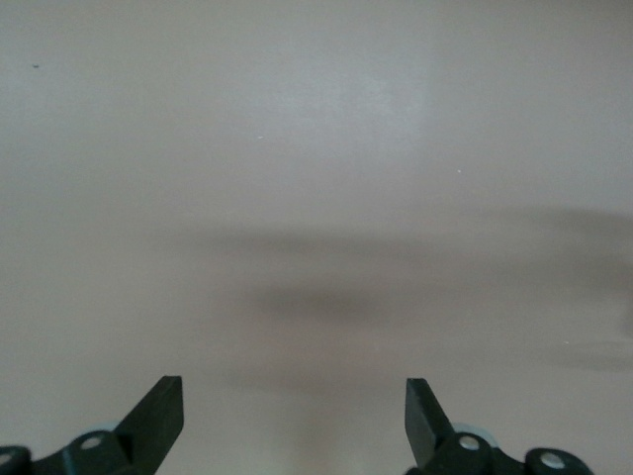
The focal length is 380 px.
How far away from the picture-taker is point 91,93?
1.674 feet

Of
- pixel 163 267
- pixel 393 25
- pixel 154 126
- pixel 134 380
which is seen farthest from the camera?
pixel 134 380

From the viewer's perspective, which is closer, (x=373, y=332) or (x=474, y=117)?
(x=474, y=117)

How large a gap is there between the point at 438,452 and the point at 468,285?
1.596 feet

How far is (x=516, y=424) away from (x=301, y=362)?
1.168 feet

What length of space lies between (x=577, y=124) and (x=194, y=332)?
61.2 centimetres

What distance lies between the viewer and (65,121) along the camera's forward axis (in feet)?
1.70

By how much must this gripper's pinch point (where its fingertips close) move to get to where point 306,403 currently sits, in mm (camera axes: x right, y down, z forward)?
(-11, 193, 439)

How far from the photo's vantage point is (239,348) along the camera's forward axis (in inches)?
23.08

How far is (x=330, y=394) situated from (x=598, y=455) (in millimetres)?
442

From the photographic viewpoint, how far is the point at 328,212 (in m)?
0.54

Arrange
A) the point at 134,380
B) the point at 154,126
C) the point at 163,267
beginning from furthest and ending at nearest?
the point at 134,380 → the point at 163,267 → the point at 154,126

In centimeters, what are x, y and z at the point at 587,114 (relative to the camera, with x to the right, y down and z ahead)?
(35.1, -16.7, 49.9)

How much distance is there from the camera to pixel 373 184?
527mm

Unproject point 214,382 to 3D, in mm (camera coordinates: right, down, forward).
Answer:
(-166, 221, 600)

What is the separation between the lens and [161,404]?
5.17 inches

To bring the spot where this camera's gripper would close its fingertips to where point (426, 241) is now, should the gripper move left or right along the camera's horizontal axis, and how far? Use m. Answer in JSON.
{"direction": "right", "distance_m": 0.162}

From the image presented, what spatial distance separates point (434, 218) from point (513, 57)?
226mm

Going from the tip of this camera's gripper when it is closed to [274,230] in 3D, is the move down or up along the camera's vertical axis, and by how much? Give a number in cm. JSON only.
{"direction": "up", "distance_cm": 7.9}

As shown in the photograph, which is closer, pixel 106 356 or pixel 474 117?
pixel 474 117

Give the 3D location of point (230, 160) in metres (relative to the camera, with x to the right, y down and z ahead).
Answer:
(-0.122, -0.111, 0.525)

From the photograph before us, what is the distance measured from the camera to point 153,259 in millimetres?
560

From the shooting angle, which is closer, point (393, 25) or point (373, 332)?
point (393, 25)

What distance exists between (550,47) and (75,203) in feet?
2.21

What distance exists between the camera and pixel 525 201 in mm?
526

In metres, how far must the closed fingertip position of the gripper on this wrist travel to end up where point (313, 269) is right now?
0.39

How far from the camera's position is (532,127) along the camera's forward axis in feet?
1.66
